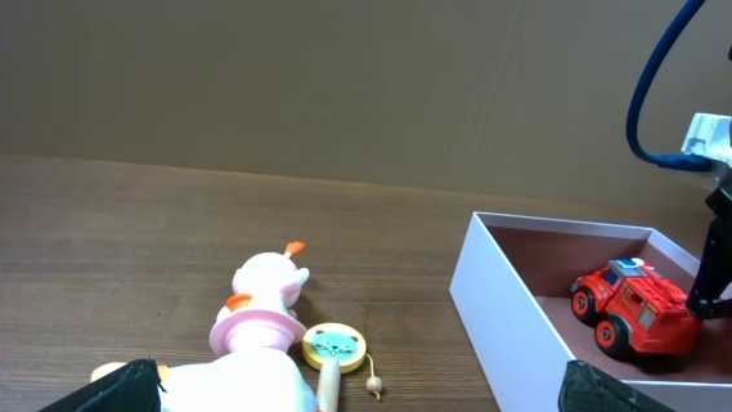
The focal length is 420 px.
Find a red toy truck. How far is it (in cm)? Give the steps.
Pixel: (625, 300)
Edges: (573, 311), (685, 304)
Size in pixels = √((685 - 573)² + (311 - 304)²) = 112 px
True size ≈ 9.4 cm
Depth = focal length × true size / size in pixels = 420 × 9.4 / 112 = 35.2 cm
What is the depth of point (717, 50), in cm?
58.3
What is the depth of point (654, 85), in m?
0.602
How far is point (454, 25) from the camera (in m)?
0.536
